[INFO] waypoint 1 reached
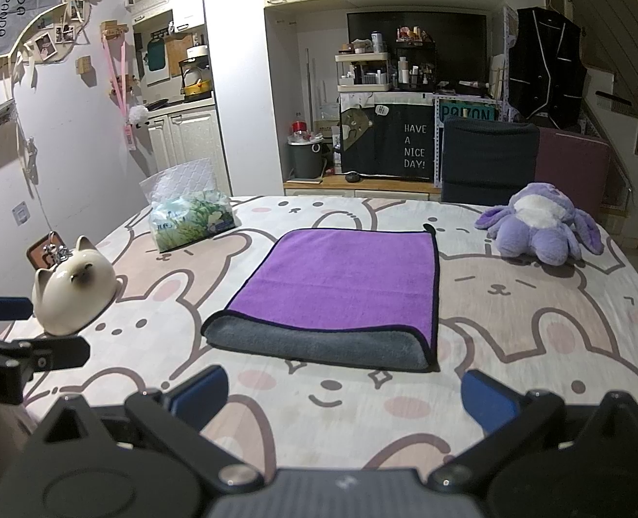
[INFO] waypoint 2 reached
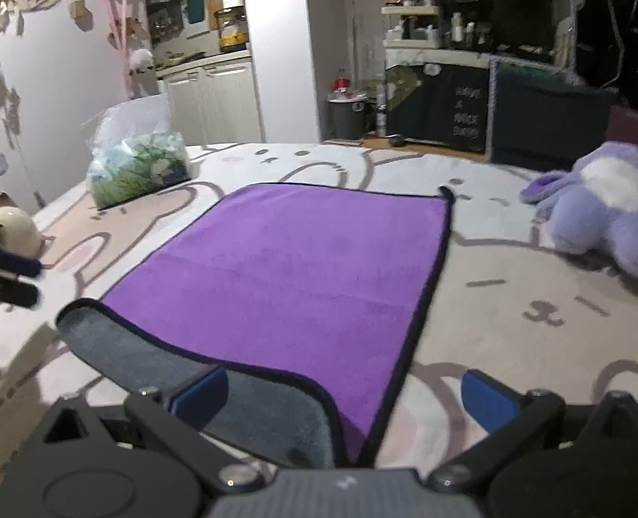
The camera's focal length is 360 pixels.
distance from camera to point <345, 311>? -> About 0.278 m.
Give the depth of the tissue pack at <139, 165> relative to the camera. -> About 0.521 m.
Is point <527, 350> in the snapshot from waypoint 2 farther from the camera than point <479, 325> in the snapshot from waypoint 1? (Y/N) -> N.
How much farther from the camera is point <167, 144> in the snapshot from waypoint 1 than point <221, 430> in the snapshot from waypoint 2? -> 2.428 m.
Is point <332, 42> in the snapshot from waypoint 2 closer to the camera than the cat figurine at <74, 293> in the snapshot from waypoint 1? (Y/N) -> N.
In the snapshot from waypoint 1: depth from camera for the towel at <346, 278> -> About 0.558 m.
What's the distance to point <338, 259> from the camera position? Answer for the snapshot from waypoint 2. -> About 0.333 m.
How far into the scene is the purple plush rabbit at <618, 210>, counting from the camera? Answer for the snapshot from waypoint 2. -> About 0.257 m.
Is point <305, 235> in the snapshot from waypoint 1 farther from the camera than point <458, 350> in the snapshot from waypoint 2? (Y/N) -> Y.
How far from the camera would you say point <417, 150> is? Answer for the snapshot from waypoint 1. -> About 2.205 m.
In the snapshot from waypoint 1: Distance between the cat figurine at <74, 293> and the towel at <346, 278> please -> About 0.456 m.
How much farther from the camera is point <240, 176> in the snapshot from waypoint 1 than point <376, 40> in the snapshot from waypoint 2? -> 0.459 m.
